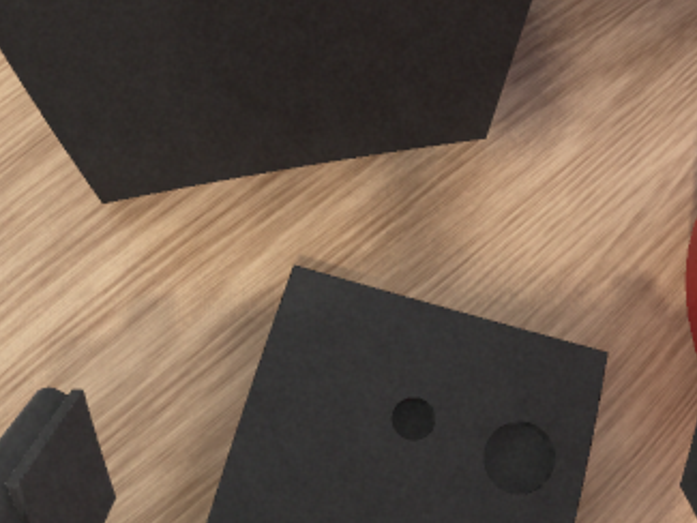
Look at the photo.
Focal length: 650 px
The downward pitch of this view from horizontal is 68 degrees.
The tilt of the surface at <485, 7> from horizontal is 90 degrees.
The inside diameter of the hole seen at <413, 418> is 1 cm.
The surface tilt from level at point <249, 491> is 0 degrees.
